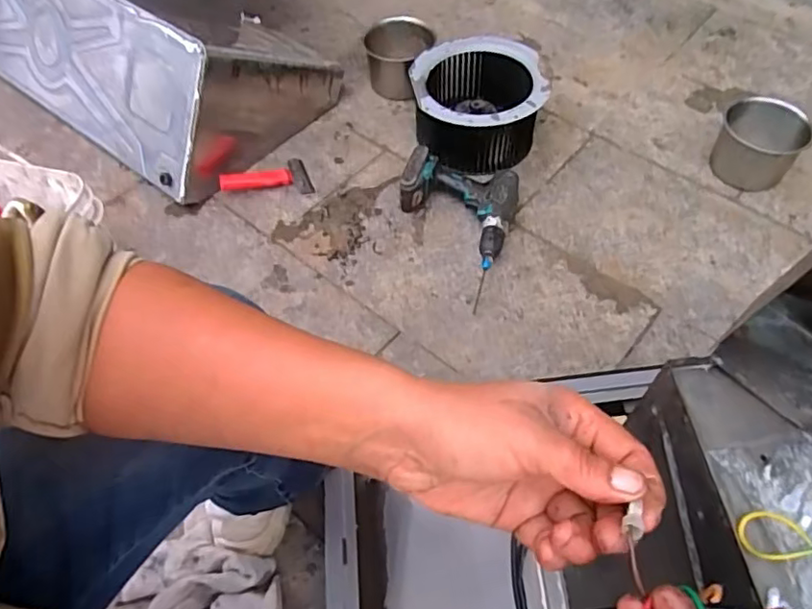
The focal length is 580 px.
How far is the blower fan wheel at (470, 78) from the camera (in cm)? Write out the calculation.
Opposite edges: (412, 92), (550, 92)
True size ≈ 26.6 cm
Apparent size = 550 - 412 = 138 px
Depth = focal length × true size / apparent size = 580 × 26.6 / 138 = 111.8 cm
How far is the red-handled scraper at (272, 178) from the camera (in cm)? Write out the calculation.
Opposite edges: (218, 178), (311, 181)
True size ≈ 17.5 cm
Apparent size = √((311 - 218)² + (181 - 178)²) = 93 px
Depth = focal length × true size / apparent size = 580 × 17.5 / 93 = 109.1 cm
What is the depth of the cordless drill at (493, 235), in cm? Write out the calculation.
Opposite edges: (519, 184), (473, 304)
True size ≈ 22.4 cm
Apparent size = √((519 - 473)² + (304 - 184)²) = 129 px
Depth = focal length × true size / apparent size = 580 × 22.4 / 129 = 100.7 cm
